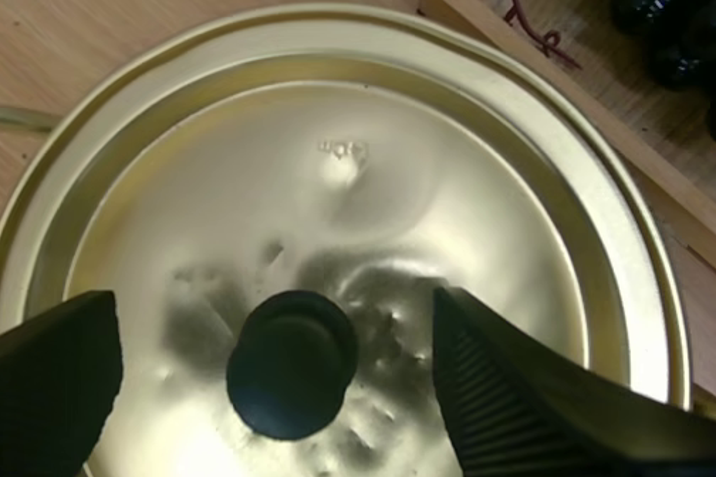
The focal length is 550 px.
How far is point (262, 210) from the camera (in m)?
0.140
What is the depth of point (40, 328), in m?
0.090
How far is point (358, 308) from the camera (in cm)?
13.2
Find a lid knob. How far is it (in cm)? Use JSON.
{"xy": [290, 362], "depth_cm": 10.8}
